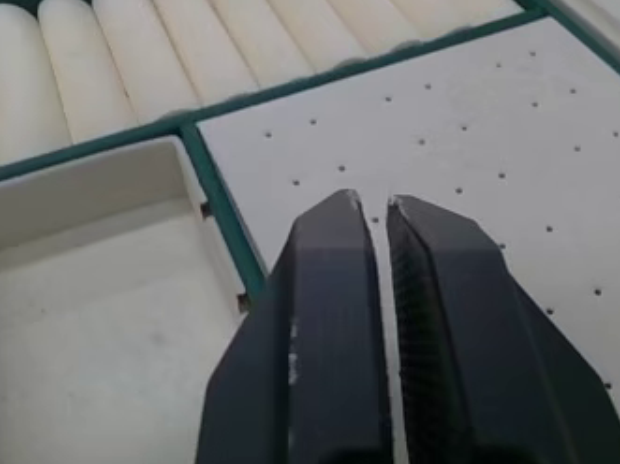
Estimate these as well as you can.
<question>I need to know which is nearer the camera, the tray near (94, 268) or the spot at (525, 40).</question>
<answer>the tray near (94, 268)</answer>
